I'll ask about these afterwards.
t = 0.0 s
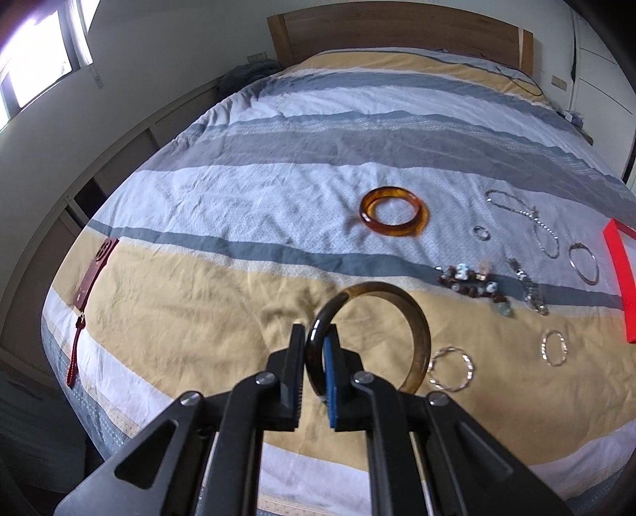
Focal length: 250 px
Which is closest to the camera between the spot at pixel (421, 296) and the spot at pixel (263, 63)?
The spot at pixel (421, 296)

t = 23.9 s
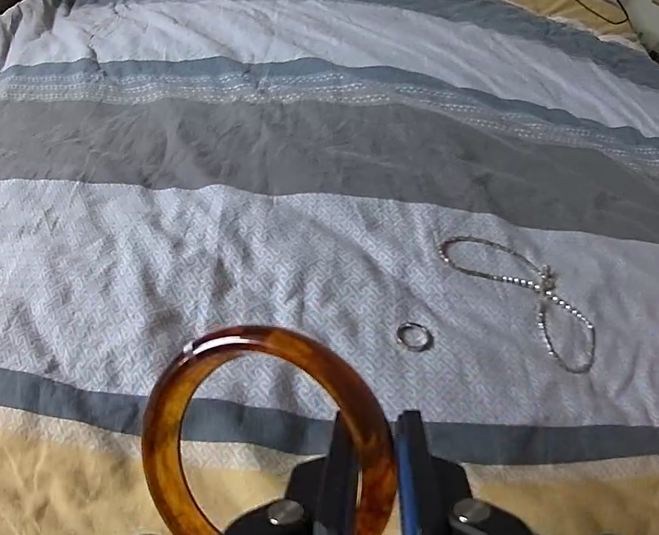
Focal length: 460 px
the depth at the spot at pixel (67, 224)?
Around 31.4 centimeters

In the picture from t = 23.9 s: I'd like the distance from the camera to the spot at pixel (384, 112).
Around 44.7 centimeters

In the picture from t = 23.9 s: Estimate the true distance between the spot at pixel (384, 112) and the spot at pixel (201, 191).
Around 20.9 centimeters

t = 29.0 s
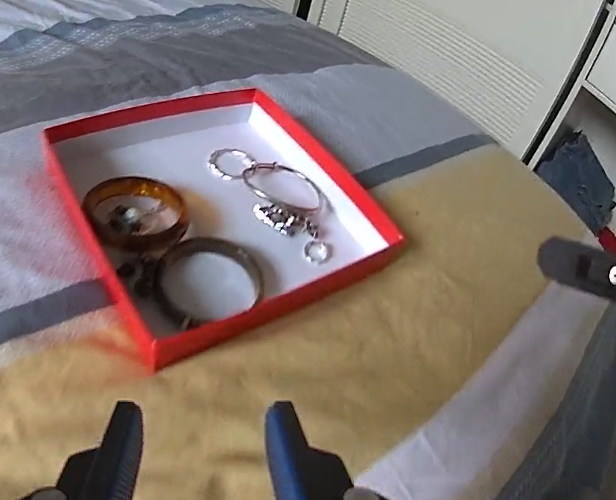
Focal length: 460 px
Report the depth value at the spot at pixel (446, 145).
Around 54.3 centimeters

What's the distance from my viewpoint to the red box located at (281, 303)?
Around 27.6 centimeters

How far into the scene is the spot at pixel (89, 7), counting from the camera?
Around 61.5 centimeters

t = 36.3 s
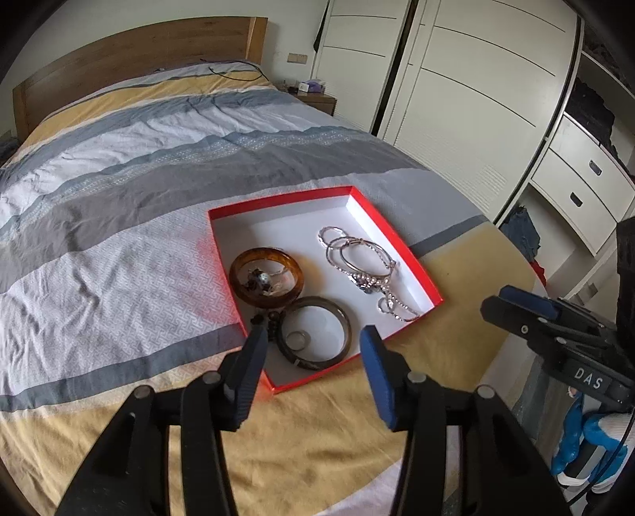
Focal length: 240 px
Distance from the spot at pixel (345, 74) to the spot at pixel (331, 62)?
Around 20.7 centimeters

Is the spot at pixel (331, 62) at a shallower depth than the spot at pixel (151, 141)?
No

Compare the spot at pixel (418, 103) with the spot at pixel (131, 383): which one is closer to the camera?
The spot at pixel (131, 383)

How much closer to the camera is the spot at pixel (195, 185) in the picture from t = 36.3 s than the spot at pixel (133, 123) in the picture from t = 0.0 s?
53.6 centimeters

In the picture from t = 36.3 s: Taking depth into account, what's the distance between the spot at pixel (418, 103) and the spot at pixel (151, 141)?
Around 126.4 centimeters

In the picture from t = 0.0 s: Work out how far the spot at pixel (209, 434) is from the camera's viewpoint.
Around 6.3 centimeters

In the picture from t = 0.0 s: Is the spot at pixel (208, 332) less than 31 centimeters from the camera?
Yes

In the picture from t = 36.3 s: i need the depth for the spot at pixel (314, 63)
Around 146.5 centimeters

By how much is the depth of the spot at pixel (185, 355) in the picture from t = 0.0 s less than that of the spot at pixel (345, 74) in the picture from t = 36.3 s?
109.2 centimeters

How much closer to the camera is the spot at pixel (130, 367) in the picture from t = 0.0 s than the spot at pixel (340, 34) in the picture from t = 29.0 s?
123.8 centimeters

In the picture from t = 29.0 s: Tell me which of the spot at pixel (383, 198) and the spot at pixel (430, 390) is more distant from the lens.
The spot at pixel (383, 198)

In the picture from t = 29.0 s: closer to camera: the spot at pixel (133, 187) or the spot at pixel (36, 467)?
The spot at pixel (36, 467)

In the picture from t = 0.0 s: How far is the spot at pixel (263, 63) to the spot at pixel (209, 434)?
Around 198.7 centimeters

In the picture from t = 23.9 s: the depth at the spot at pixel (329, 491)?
Around 8.3 centimeters

